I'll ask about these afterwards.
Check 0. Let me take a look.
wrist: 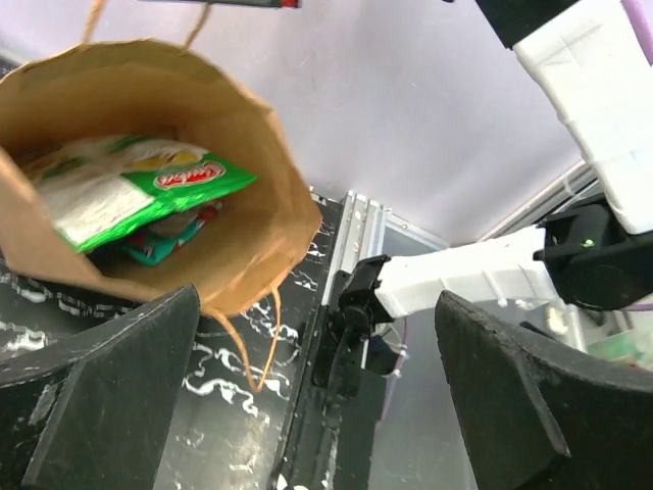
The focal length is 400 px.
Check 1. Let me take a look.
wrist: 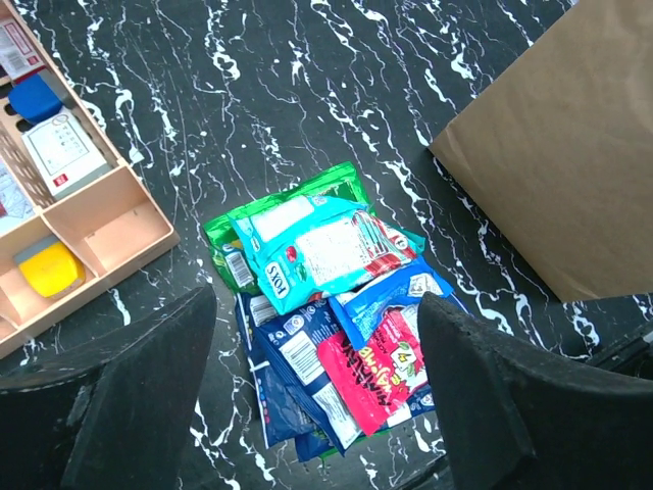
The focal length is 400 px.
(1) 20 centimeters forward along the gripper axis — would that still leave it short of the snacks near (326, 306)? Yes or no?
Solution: no
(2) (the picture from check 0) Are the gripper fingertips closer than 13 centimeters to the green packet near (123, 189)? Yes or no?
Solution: no
